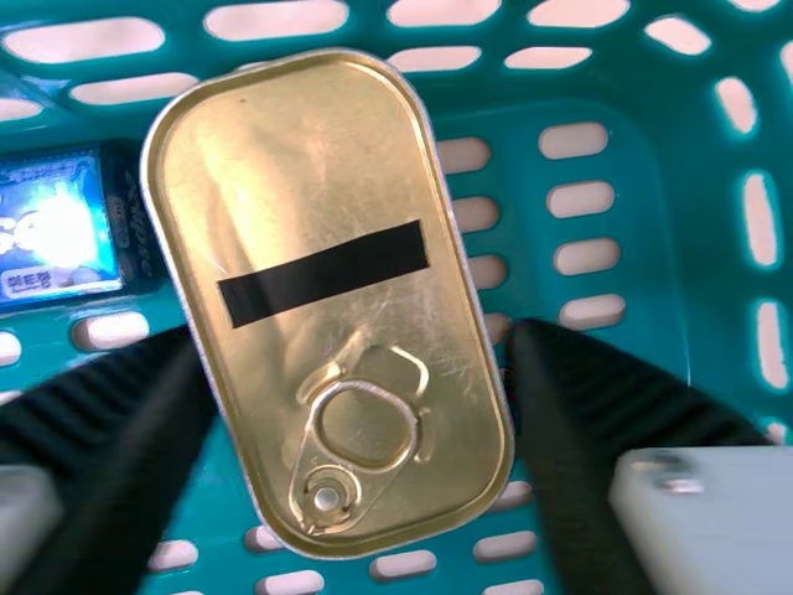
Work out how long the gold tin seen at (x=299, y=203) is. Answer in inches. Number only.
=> 4.0
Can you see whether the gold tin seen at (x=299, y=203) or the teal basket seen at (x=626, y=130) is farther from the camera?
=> teal basket
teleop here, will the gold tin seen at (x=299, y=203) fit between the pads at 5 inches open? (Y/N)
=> Y
